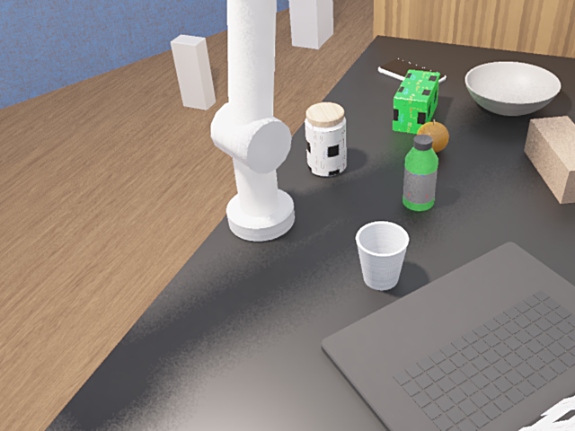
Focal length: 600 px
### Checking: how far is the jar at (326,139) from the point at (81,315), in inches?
I get 46.0 inches.

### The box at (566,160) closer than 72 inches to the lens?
yes

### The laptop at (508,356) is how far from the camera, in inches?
Approximately 29.7 inches.

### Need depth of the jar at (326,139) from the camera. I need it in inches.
Somewhere near 41.6 inches.

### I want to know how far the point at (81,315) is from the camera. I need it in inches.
Its depth is about 73.8 inches.

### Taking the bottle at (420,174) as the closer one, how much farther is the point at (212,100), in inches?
Around 74.7 inches deeper.

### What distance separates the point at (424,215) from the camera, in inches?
I'd estimate 39.6 inches.

